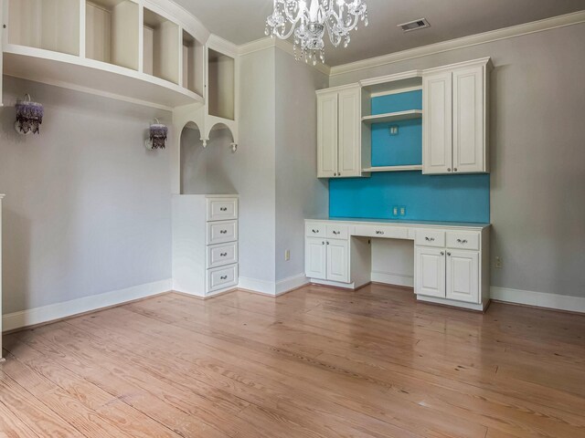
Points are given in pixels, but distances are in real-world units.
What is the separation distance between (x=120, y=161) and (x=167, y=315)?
1.60m

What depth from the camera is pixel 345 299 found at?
4.05 metres

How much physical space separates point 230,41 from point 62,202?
236cm

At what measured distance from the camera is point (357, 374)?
2.36 meters

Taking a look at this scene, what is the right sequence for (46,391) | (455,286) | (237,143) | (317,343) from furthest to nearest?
(237,143), (455,286), (317,343), (46,391)

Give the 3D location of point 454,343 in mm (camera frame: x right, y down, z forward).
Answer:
(1219, 937, 2854)

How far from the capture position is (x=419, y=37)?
4.00m

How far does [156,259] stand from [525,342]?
140 inches

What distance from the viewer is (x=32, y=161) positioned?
3.17 m

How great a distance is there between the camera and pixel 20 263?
3121mm

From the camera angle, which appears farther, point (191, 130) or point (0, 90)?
point (191, 130)

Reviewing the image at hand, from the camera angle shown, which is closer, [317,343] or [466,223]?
[317,343]

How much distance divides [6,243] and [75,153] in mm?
944

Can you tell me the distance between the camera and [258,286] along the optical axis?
14.1ft

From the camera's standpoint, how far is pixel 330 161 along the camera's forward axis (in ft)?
15.4

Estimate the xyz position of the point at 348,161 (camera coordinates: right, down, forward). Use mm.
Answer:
(673, -684, 4547)

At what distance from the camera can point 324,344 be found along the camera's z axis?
284 centimetres

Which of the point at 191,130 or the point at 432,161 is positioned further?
the point at 191,130

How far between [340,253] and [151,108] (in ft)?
8.50

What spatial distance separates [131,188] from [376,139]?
2860 millimetres

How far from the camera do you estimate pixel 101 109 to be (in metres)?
3.62

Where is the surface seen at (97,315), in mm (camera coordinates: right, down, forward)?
(-1806, 892, 3516)

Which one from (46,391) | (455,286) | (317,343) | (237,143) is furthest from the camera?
(237,143)
